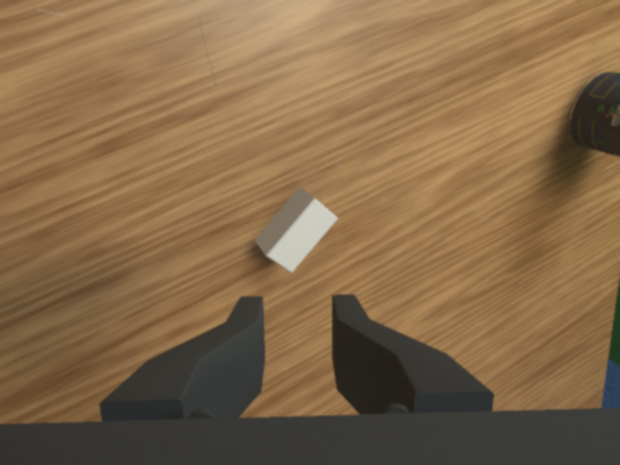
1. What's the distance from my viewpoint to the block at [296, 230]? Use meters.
0.242
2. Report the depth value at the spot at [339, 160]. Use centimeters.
25.9
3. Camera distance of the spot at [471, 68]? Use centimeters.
27.1
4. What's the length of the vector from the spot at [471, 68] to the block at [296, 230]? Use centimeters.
14.6
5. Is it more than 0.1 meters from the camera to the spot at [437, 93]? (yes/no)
yes
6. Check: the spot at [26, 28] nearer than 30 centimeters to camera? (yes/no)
yes
